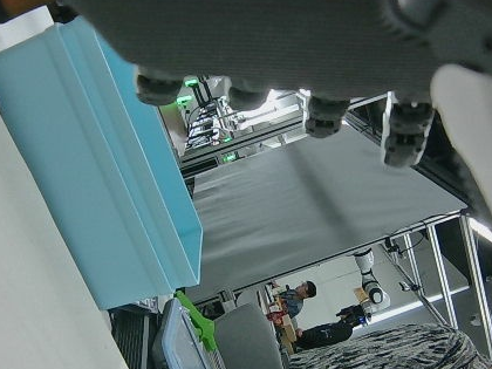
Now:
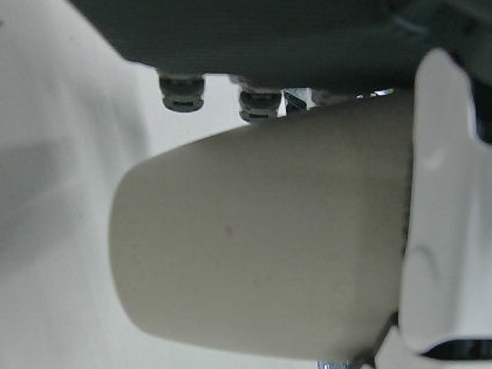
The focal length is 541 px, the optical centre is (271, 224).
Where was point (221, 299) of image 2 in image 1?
out of view
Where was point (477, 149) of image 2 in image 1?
moved
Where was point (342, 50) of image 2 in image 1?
on the gripper
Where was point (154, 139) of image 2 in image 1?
out of view
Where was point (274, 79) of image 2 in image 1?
on the gripper
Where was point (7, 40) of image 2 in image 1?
out of view
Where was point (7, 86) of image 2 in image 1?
out of view
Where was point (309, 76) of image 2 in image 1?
on the gripper
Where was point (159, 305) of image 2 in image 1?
out of view
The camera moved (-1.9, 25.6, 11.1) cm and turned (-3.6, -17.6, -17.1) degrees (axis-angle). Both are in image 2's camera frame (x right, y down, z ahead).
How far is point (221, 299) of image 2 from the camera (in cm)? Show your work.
Same point in image 1: out of view, so can't triangulate
Estimated depth: about 11.5 cm
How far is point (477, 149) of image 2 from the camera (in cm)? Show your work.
Same point in image 1: it moved, so can't triangulate
Estimated depth: about 7.4 cm
